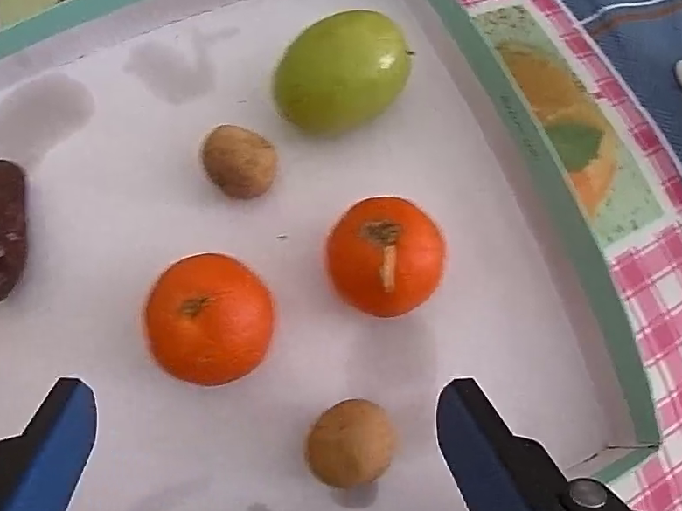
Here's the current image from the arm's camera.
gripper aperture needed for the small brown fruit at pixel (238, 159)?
2.6 cm
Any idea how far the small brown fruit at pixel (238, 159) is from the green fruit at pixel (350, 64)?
4.8 cm
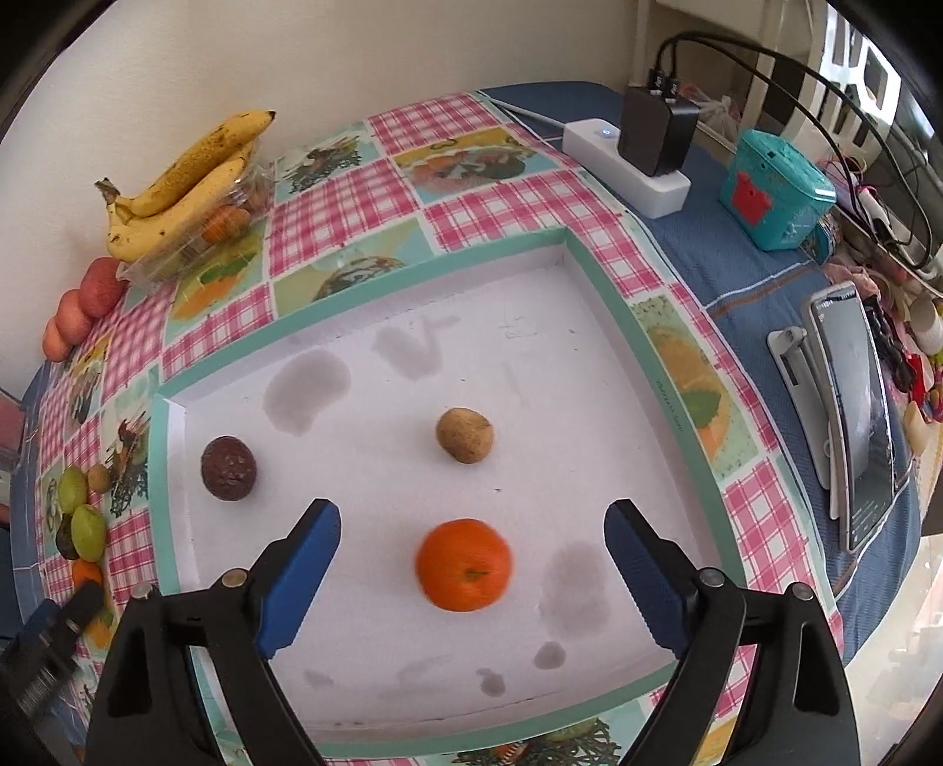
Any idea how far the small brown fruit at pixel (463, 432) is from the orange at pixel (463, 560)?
5.5 cm
